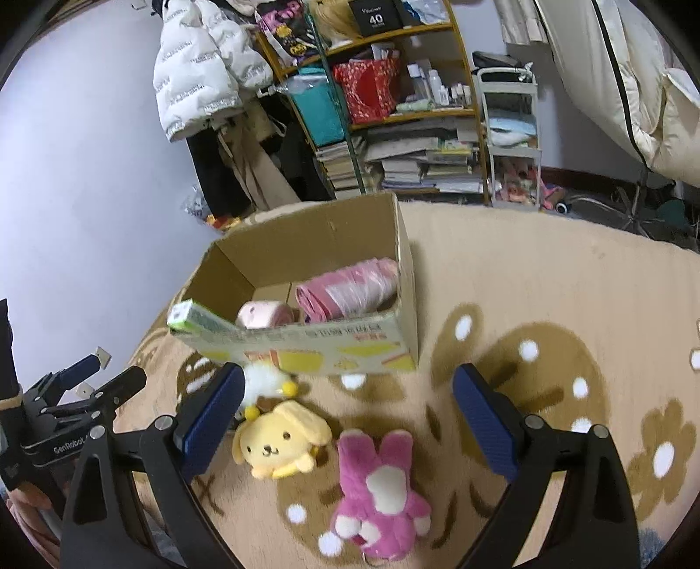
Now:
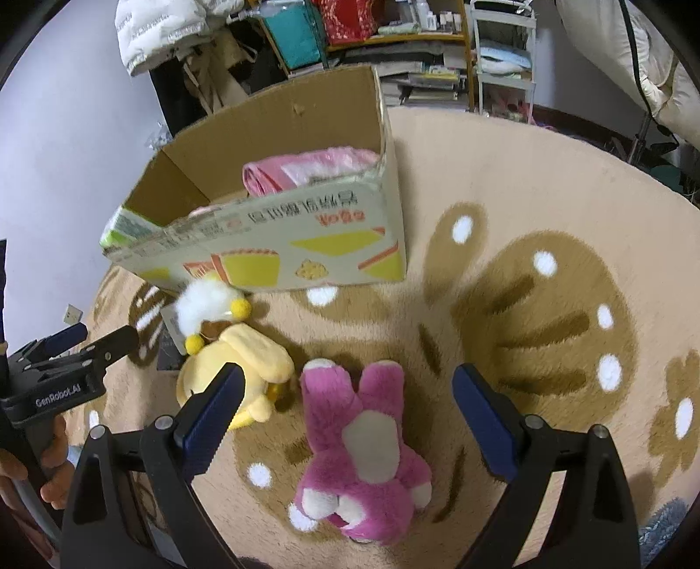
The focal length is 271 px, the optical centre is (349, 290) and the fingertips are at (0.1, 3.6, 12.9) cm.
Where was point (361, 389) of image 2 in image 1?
[381, 450]
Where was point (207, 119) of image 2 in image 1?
[255, 222]
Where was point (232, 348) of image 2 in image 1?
[285, 418]
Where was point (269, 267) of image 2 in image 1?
[314, 361]
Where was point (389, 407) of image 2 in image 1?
[401, 463]
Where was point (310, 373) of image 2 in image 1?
[345, 438]
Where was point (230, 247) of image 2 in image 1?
[286, 347]
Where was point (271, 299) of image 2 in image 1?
[312, 381]
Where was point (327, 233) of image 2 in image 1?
[359, 344]
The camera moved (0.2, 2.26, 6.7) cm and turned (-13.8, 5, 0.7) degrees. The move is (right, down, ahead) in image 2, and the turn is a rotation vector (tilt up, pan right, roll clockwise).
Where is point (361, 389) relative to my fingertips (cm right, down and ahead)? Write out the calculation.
Match in image 1: (381, 450)
Lens distortion: too large to triangulate
Depth ≈ 14.6 cm
Right of the camera ≈ 0.7 cm
Down from the camera ≈ 5.6 cm
Offset = (right, down, depth) - fingertips = (0.7, 5.6, 14.6) - (0.1, 3.6, 12.9) = (0.6, 2.0, 1.7) cm
Would closing now pinch that exact spot? no
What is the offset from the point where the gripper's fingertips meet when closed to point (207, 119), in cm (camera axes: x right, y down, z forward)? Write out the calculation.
Match in image 1: (255, 222)
Lens distortion: too large to triangulate
Depth ≈ 19.7 cm
Right of the camera ≈ -13.8 cm
Down from the camera ≈ -16.7 cm
Offset = (right, down, depth) - fingertips = (-13.8, -16.7, 19.7) - (0.1, 3.6, 12.9) = (-13.9, -20.3, 6.8) cm
Would closing now pinch that exact spot? no
